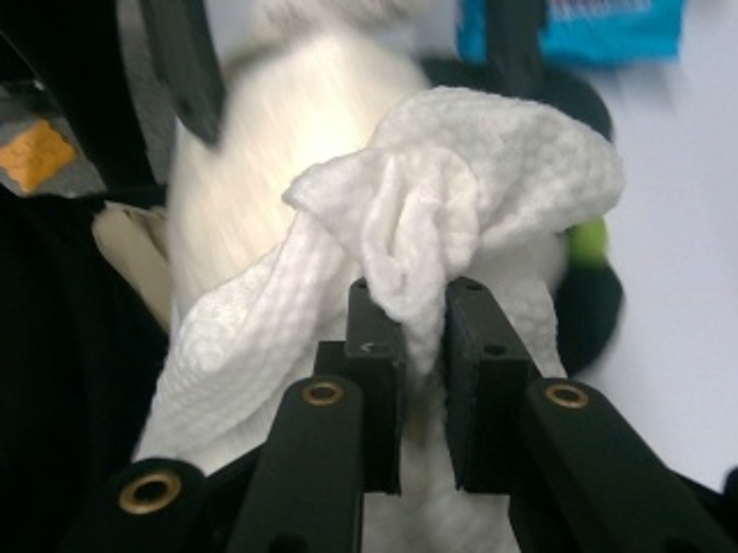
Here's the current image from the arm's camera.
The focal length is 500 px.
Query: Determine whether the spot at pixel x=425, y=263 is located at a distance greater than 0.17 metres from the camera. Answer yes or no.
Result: no
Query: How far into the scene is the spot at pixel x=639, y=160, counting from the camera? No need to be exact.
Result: Somewhere near 0.28 metres.
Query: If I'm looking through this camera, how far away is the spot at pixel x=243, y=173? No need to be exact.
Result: About 0.13 metres from the camera.
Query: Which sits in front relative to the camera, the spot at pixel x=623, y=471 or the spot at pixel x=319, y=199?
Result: The nearer one is the spot at pixel x=623, y=471.
